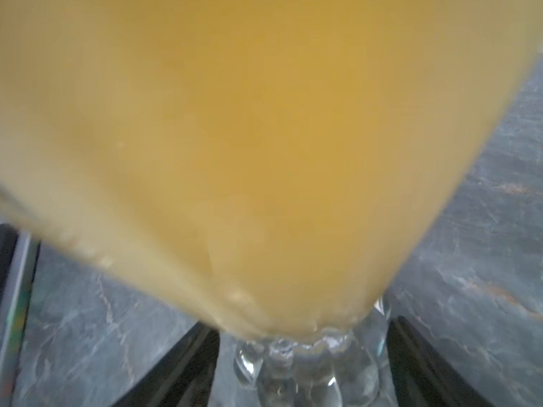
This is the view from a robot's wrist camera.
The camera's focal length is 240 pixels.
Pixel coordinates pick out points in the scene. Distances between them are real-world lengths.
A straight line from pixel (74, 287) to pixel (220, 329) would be 11.4 cm long.
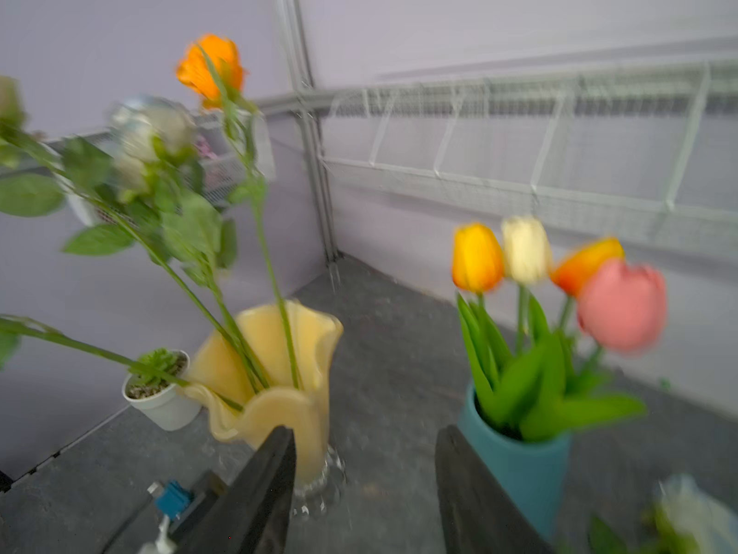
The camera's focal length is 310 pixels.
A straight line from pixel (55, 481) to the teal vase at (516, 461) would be 61.9 cm long.
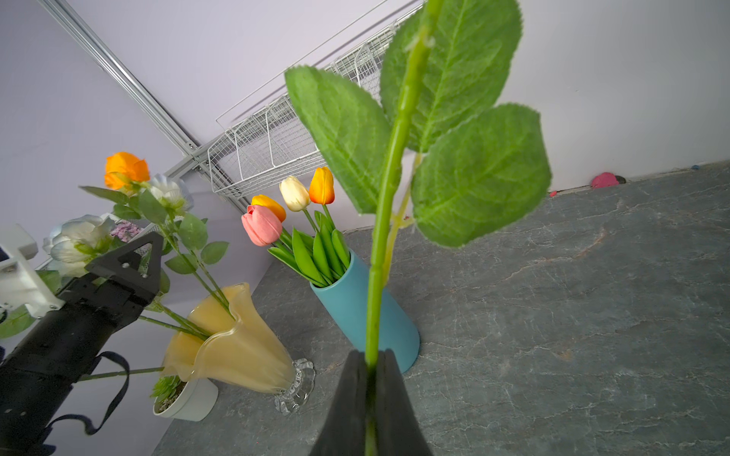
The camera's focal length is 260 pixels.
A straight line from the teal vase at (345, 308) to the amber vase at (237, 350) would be 17.6 cm long.
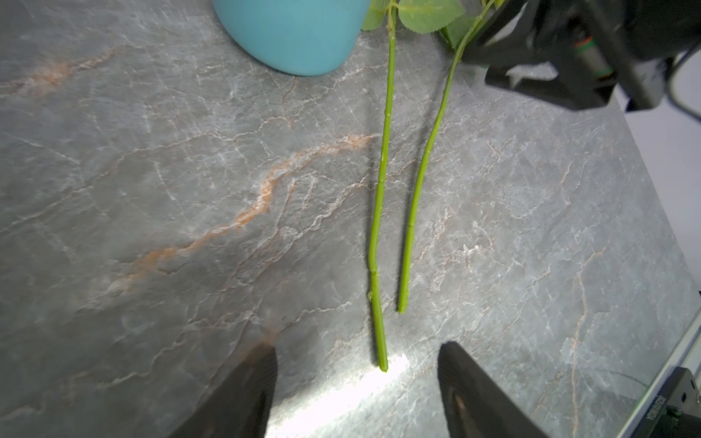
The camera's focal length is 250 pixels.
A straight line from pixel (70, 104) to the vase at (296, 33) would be 12.0 cm long.
